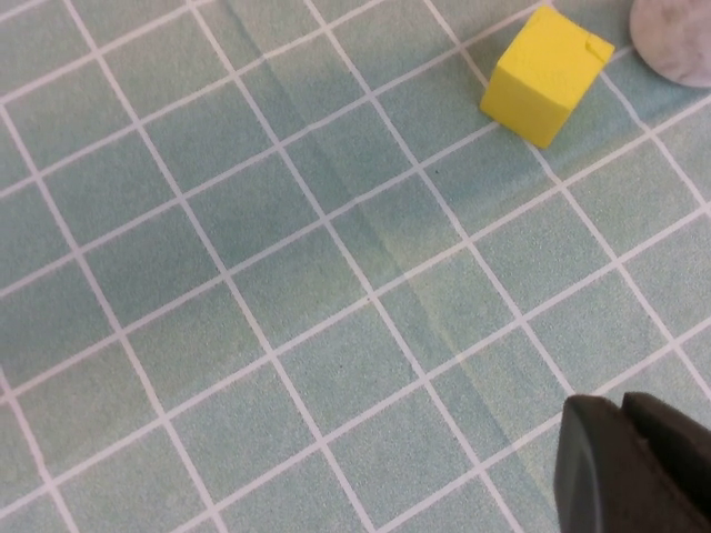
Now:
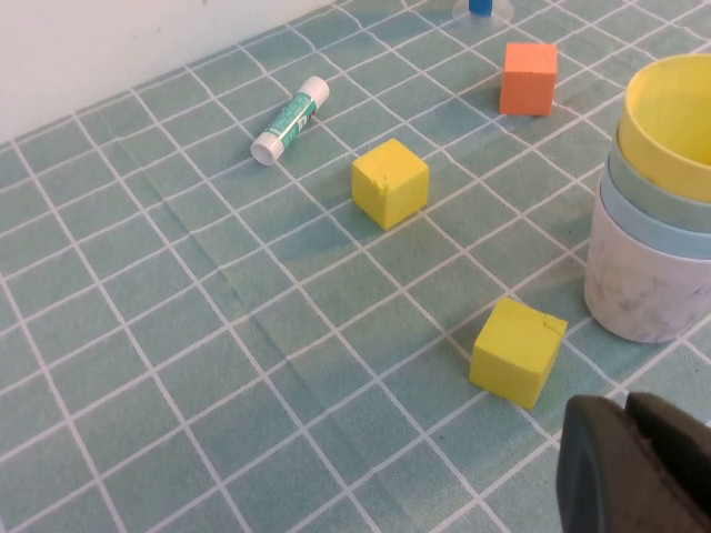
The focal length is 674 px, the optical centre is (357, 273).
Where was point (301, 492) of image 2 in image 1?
[273, 215]
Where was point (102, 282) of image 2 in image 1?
out of view
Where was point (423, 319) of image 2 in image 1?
[435, 25]
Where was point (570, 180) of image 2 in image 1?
out of view
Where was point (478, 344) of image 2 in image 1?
[501, 64]
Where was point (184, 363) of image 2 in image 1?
[137, 48]
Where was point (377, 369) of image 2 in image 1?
[371, 82]
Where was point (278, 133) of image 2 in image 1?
out of view
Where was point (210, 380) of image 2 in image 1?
[168, 73]
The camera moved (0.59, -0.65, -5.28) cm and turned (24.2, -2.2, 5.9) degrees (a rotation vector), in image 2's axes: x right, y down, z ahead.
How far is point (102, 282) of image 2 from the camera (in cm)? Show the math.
In image 1: out of view, so can't triangulate
Depth by eye ≈ 42.5 cm
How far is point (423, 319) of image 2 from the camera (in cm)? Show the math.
In image 1: (435, 25)
Lens distortion: small
With the camera's turn undone = (435, 25) rotated by (-24.2, 2.2, -5.9) degrees = (446, 312)
Parallax in x = 446 - 423 = 23 px
Pixels from centre = 446 - 357 = 89 px
Depth = (focal length · move right - pixels from centre · move ahead) / parallax = (674 · 0.59 - 89 · (-5.28)) / 23 = (397.66 - (-469.92)) / 23 = 867.58 / 23 = 37.7 cm
